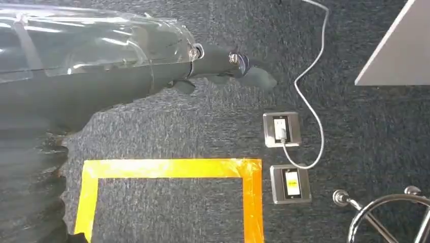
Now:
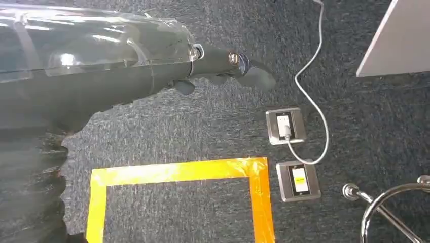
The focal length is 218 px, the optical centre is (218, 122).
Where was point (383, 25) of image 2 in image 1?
[386, 38]
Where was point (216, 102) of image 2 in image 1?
[214, 101]
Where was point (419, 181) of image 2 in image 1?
[406, 191]
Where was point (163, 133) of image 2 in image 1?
[159, 129]
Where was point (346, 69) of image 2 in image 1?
[345, 77]
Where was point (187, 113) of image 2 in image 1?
[185, 110]
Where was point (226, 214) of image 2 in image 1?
[217, 213]
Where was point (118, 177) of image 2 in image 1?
[111, 170]
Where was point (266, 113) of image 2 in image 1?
[264, 115]
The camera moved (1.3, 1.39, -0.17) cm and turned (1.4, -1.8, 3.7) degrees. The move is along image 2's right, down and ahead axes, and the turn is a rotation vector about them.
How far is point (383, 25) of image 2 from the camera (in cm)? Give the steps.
In image 1: (386, 38)
Lens distortion: small
Corrected for the turn = (386, 38) rotated by (-1.4, 1.8, -3.7) degrees = (390, 31)
Parallax in x = 390 - 383 = 7 px, too small to triangulate
Estimated depth ≈ 46.8 cm
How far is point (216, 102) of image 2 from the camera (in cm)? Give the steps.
In image 1: (214, 101)
Lens distortion: small
Corrected for the turn = (214, 101) rotated by (-1.4, 1.8, -3.7) degrees = (220, 106)
Parallax in x = 220 - 216 = 4 px, too small to triangulate
Estimated depth ≈ 76.2 cm
